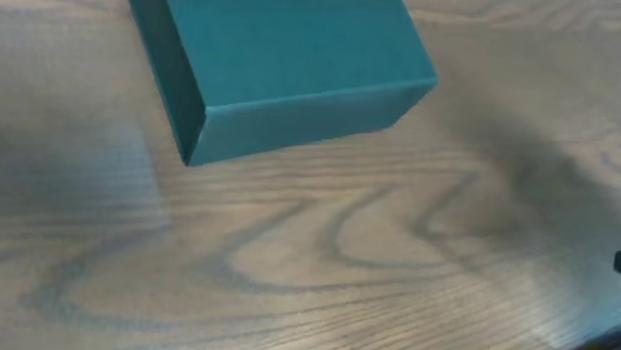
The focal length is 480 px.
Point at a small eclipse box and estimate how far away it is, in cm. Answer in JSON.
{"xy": [289, 61], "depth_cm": 33.6}
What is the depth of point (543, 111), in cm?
56.3
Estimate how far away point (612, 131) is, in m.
0.606
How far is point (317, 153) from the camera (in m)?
0.421
